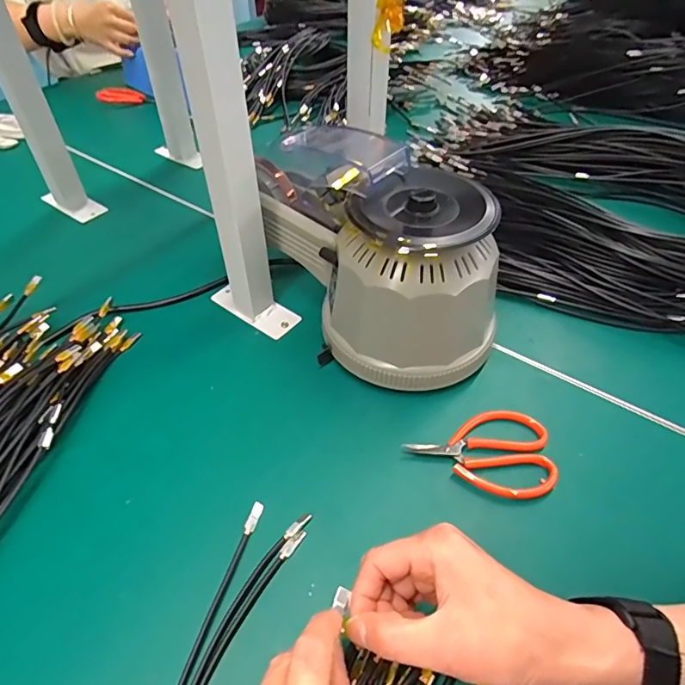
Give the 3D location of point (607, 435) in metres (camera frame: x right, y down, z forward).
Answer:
(0.221, 0.078, 0.403)

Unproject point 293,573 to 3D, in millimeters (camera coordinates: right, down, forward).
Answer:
(-33, 157, 329)

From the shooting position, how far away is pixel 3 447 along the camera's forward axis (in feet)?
1.231

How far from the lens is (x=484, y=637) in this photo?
225 mm

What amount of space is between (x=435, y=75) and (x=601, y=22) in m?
0.377

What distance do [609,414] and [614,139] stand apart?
1.412ft

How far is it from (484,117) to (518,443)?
25.36 inches

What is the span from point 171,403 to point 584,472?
1.154 feet

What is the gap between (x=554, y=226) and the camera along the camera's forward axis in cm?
53.2

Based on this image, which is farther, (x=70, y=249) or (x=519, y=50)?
(x=519, y=50)

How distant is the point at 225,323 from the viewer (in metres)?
0.501

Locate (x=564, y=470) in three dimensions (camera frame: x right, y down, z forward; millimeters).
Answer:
(175, 101, 382)

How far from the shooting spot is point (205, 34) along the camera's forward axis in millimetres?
311

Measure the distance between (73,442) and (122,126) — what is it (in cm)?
77.6

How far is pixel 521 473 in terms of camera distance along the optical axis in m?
0.376

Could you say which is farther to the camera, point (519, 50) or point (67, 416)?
point (519, 50)

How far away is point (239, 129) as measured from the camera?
368 mm

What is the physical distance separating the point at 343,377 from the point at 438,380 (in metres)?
0.086

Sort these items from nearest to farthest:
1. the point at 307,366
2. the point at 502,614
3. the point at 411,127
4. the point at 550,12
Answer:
1. the point at 502,614
2. the point at 307,366
3. the point at 411,127
4. the point at 550,12

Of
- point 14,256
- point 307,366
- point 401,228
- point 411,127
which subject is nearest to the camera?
point 401,228

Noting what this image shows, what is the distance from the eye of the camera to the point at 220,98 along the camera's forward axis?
34.2 cm

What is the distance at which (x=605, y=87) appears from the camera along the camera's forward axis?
0.853 meters

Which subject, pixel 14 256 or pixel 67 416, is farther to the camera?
pixel 14 256
